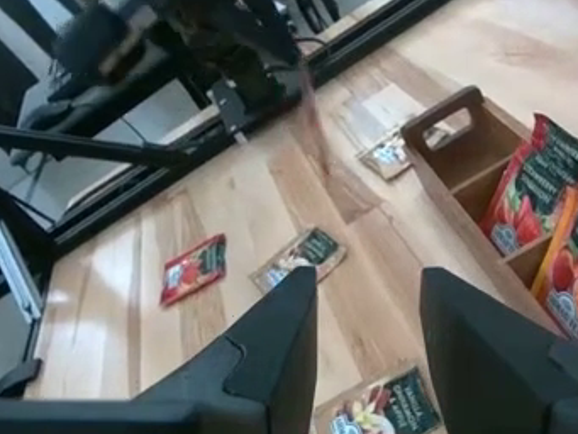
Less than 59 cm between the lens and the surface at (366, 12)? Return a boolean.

False

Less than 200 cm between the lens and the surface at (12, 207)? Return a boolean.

True

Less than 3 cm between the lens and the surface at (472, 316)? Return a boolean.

False

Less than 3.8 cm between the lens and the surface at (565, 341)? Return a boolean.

False

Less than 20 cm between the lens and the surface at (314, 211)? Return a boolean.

False

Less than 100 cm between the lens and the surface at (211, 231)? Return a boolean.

True

